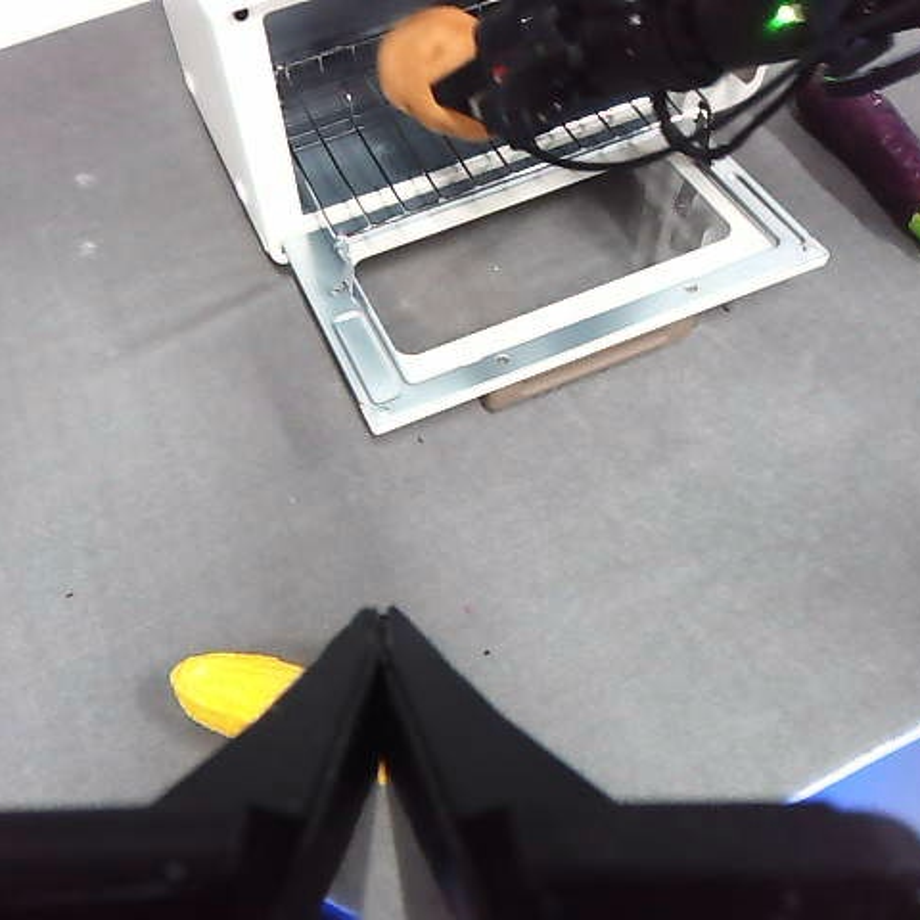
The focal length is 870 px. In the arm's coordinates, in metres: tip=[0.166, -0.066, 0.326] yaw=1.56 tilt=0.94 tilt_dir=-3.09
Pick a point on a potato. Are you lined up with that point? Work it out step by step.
Potato: at (426, 73)
Spot straight below the gripper: below the picture
Error right in the picture ≈ 0.013 m
Error up in the picture ≈ 0.405 m
Picture right, in the arm's axes = (cos(yaw), sin(yaw)) = (cos(1.56), sin(1.56)) = (0.011, 1.000)
Picture up, in the arm's axes = (-sin(yaw), cos(yaw)) = (-1.000, 0.011)
Move = error right × picture right + error up × picture up = 0.013 × (0.011, 1.000) + 0.405 × (-1.000, 0.011) = (-0.405, 0.017) m
Target = tip + move = (0.166, -0.066) + (-0.405, 0.017) = (-0.239, -0.049) m
Distance to move = √((-0.405)² + 0.017²) = 0.405 m
Lined up (within 0.02 m)? 0.405 ≥ 0.02, so no
